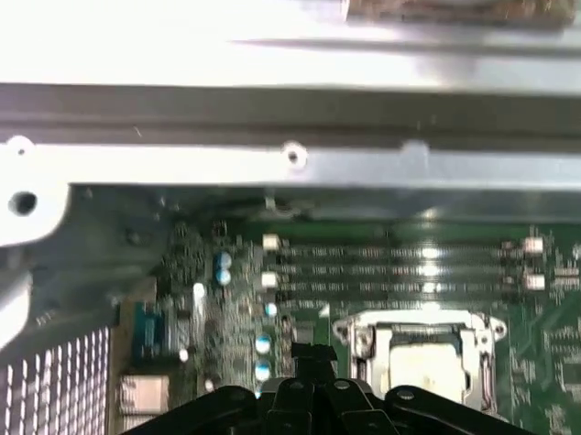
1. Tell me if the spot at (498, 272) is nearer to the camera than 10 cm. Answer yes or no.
no
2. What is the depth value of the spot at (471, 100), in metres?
0.069
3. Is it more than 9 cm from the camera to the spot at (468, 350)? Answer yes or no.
yes
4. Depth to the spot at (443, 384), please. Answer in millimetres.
204
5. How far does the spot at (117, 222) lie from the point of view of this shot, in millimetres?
114
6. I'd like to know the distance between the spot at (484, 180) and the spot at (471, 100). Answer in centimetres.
1.6
